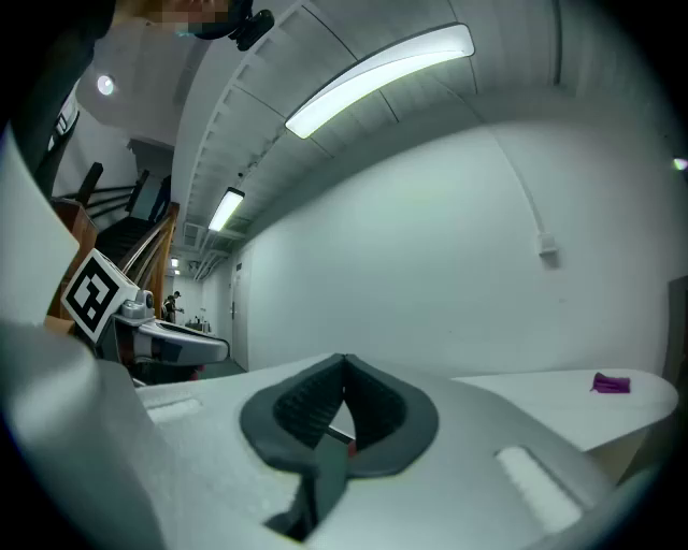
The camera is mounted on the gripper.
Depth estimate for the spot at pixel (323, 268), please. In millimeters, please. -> Approximately 1322 millimeters.
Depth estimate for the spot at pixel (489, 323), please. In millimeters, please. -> Approximately 600 millimeters.
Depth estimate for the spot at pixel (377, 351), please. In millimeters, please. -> Approximately 934 millimeters.
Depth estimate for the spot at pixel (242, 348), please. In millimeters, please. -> Approximately 2297 millimeters.
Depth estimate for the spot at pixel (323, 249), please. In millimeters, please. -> Approximately 1356 millimeters.
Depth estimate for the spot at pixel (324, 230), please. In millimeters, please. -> Approximately 1378 millimeters.
